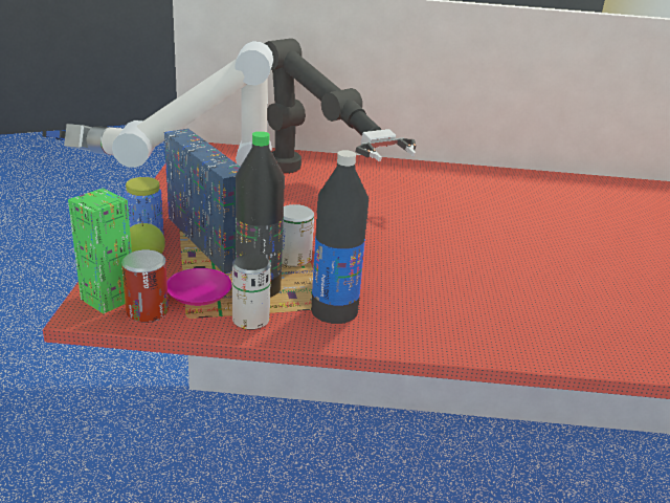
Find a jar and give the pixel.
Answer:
[144, 201]

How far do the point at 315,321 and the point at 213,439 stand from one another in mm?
1167

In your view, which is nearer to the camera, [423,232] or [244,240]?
[244,240]

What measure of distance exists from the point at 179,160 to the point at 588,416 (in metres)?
1.718

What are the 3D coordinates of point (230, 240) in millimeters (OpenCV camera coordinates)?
(-204, -22, 1383)

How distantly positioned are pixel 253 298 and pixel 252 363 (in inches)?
49.32

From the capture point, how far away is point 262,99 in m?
1.614

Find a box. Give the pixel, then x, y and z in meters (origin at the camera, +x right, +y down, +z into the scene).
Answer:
(101, 246), at (-0.398, -0.008, 1.204)

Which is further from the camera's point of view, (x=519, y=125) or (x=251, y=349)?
(x=519, y=125)

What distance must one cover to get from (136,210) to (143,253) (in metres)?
0.234

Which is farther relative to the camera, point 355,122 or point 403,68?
point 403,68

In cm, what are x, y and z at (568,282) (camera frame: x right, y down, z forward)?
(48.7, 6.4, 147.2)

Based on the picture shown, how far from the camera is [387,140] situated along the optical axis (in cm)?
163.0

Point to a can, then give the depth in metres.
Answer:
(251, 291), 1.206 metres

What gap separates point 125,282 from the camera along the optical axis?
1.219 m

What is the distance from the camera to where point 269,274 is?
1.217 m

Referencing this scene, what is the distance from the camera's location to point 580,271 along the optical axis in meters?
1.515

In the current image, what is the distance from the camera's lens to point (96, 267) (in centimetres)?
121.9

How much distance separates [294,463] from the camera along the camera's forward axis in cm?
221.9

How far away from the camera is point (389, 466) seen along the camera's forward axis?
87.96 inches
